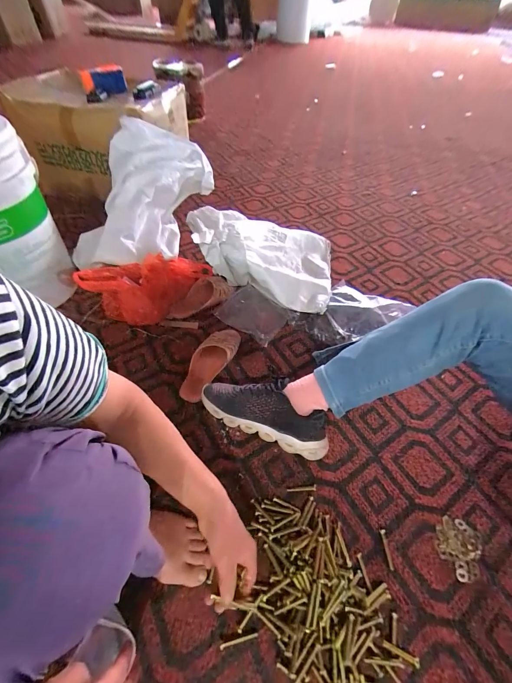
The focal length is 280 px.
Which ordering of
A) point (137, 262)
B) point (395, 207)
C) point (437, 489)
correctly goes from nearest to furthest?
point (437, 489), point (137, 262), point (395, 207)

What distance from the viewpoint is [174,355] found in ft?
2.317

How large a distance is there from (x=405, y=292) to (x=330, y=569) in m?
0.749

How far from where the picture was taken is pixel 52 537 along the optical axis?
0.527 feet

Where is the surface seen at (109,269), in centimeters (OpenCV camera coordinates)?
(-36.7, -18.1, 71.2)

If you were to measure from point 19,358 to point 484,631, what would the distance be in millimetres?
681

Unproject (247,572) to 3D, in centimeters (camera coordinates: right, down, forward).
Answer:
(-1.1, 30.7, 37.7)

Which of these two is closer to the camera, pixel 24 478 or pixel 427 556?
pixel 24 478

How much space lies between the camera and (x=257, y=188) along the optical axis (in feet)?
4.081

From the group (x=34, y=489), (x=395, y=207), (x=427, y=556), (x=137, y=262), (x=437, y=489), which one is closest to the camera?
(x=34, y=489)

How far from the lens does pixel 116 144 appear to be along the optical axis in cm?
85.7

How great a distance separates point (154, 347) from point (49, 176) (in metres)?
0.801

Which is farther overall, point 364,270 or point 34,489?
point 364,270

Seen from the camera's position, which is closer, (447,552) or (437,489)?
(447,552)

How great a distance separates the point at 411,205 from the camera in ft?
3.946

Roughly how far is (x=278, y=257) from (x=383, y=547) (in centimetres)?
67.4

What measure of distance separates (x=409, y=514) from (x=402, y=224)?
3.337ft

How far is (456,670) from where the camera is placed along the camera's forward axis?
1.279 ft

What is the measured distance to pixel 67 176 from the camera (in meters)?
0.979

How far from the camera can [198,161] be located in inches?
35.45

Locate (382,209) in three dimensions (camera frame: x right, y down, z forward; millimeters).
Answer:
(523, -544, 1170)

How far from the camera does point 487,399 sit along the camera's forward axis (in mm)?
649

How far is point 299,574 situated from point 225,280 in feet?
2.187
